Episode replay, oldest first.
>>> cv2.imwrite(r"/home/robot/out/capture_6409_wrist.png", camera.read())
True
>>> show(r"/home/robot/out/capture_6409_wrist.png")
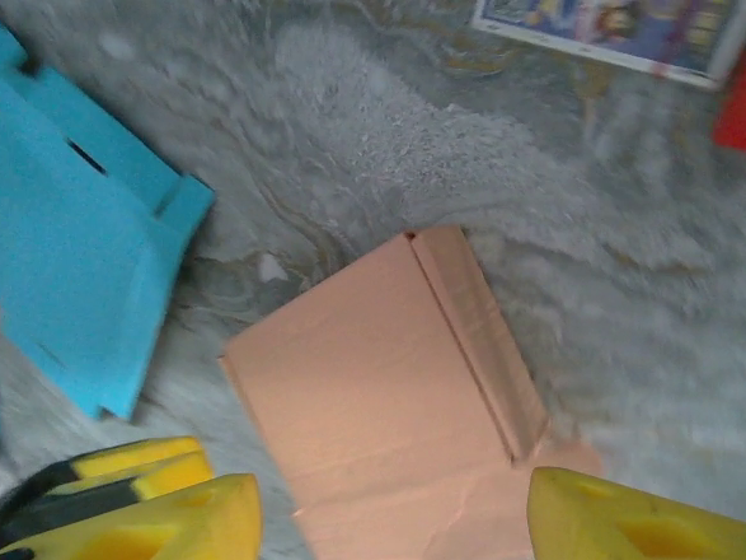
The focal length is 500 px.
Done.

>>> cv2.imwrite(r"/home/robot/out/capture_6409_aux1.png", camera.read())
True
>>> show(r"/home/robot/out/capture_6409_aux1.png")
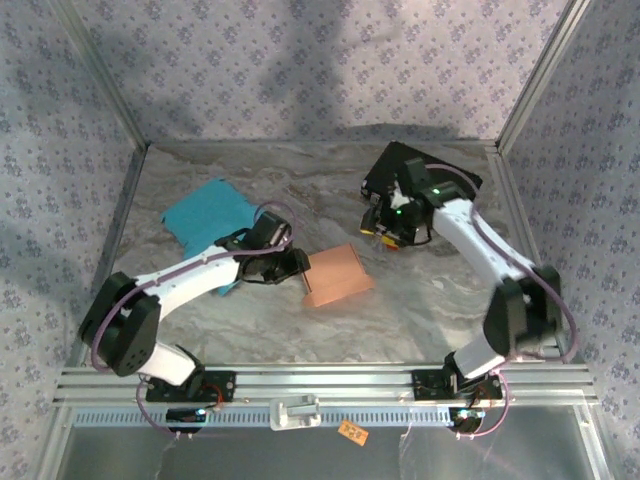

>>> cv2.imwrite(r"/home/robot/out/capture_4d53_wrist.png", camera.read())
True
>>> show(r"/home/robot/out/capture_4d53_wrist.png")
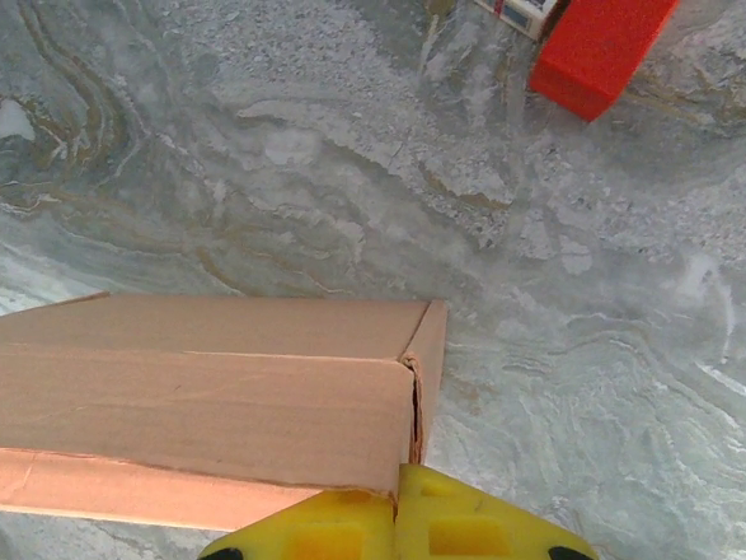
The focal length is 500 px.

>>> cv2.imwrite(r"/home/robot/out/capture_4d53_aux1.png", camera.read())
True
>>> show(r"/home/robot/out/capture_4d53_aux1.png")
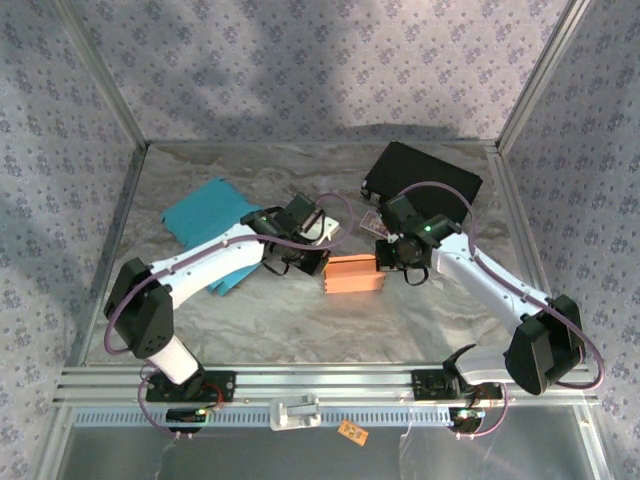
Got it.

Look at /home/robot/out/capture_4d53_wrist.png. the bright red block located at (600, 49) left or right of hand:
Right.
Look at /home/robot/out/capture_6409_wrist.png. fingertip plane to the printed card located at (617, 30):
12 cm.
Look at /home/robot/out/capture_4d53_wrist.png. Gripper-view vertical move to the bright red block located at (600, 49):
Up.
